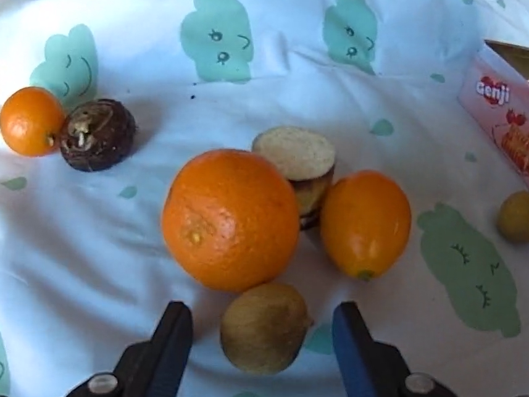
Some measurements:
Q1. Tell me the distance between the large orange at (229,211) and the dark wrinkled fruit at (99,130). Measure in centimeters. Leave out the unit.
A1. 8.7

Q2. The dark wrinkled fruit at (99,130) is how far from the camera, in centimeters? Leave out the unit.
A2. 15.6

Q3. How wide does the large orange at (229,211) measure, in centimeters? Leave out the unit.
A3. 4.4

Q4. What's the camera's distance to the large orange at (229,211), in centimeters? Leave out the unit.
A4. 11.0

